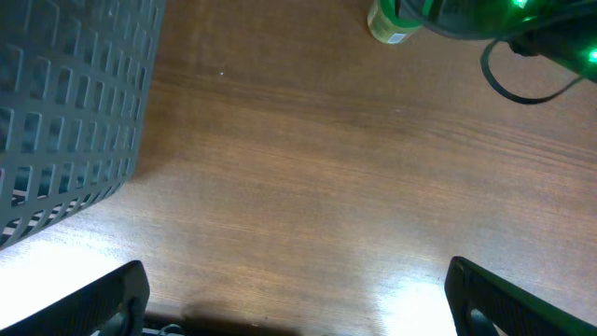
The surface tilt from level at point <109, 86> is 81°.
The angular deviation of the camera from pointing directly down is 3°.
